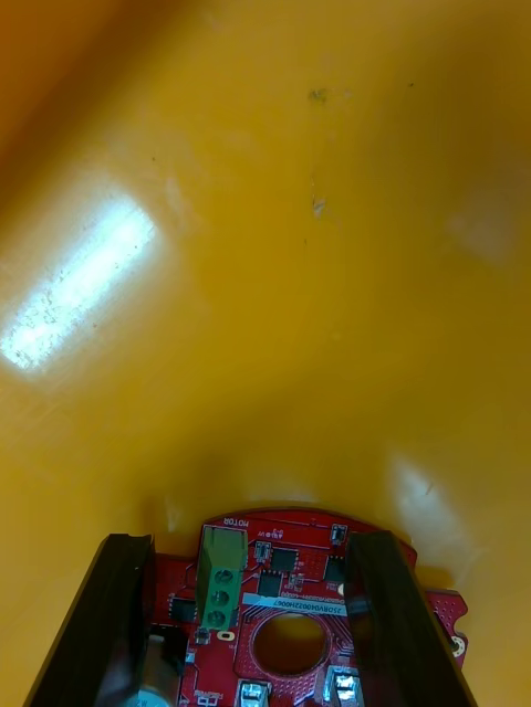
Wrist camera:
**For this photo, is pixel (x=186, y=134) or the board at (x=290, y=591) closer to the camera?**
pixel (x=186, y=134)

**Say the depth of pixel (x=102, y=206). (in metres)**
0.085

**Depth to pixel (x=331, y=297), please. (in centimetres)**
9.1

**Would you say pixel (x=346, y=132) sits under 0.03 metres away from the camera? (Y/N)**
N

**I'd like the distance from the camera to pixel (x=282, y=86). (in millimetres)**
79

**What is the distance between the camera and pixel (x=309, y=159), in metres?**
0.083

